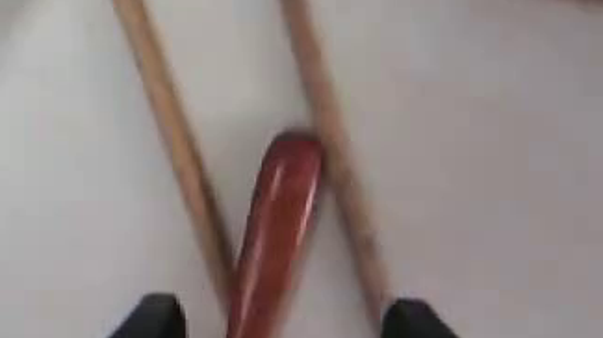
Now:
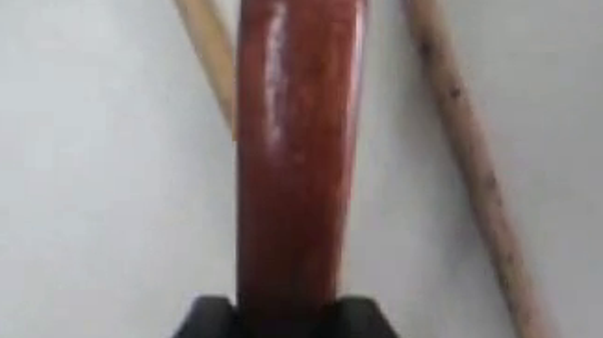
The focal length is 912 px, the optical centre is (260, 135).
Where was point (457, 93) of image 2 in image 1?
[348, 182]
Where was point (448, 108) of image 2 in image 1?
[341, 192]
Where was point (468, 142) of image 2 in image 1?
[353, 217]
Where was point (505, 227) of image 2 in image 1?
[375, 279]
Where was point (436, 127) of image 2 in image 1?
[332, 204]
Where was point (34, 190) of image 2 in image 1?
[27, 224]
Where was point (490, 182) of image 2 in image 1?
[367, 247]
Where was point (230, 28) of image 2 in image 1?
[187, 120]
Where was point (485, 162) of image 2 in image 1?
[364, 232]
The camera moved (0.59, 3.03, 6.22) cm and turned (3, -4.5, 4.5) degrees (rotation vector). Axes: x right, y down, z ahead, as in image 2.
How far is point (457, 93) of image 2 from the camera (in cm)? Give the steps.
Match in image 1: (348, 182)
Lens distortion: small
Corrected for the turn = (348, 182) rotated by (-3, 4.5, -4.5) degrees = (427, 221)
Shift in y = 221 - 93 = 128 px
Pixels from centre = 221 - 135 = 86 px
Depth = (focal length · move down - pixels from centre · move ahead) / shift = (912 · 3.03 - 86 · 6.22) / 128 = (2763.36 - 534.92) / 128 = 2228.44 / 128 = 17.4 cm
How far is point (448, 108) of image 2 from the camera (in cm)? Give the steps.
Match in image 1: (341, 192)
Lens distortion: small
Corrected for the turn = (341, 192) rotated by (-3, 4.5, -4.5) degrees = (421, 231)
Shift in y = 231 - 108 = 123 px
Pixels from centre = 231 - 135 = 96 px
Depth = (focal length · move down - pixels from centre · move ahead) / shift = (912 · 3.03 - 96 · 6.22) / 123 = (2763.36 - 597.12) / 123 = 2166.24 / 123 = 17.6 cm
